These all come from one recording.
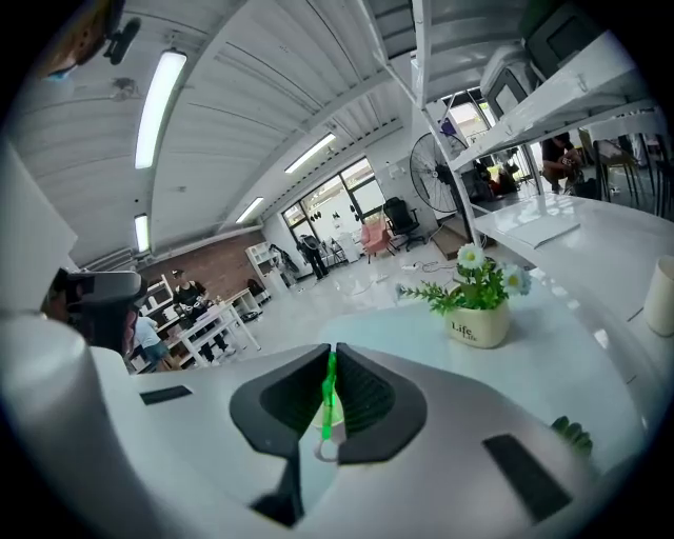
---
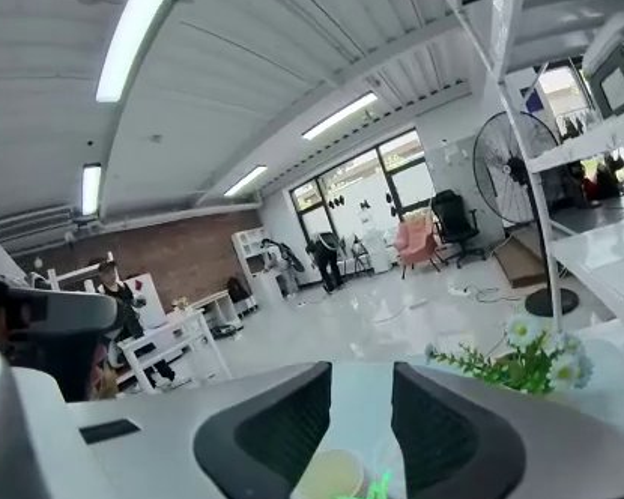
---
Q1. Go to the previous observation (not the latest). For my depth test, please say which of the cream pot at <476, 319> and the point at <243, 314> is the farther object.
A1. The point at <243, 314>, by depth.

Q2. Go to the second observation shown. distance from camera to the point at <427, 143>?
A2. Approximately 3.33 m.

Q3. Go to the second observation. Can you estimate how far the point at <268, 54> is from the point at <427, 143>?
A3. ~2.83 m

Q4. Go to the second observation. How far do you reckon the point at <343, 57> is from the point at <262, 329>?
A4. They're about 3.86 m apart.

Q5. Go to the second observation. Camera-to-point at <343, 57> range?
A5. That's 2.09 m.

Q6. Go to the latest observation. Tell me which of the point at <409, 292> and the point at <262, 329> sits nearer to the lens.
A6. The point at <409, 292> is nearer.

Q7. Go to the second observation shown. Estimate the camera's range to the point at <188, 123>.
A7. Looks like 2.51 m.

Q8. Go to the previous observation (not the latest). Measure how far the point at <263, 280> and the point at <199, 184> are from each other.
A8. My estimate is 3.28 m.

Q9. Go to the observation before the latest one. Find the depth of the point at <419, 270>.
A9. Roughly 2.07 m.

